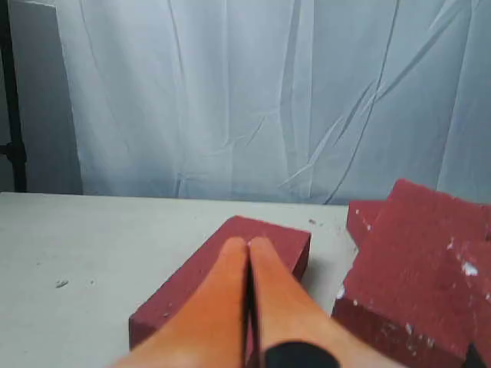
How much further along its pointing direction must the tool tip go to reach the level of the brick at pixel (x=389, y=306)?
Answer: Around 20.0 cm.
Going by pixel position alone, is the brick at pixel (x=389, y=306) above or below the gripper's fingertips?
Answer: Below.
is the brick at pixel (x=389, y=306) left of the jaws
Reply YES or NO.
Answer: NO.
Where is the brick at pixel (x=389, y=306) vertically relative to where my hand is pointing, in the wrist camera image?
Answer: Down by 18.6 cm.
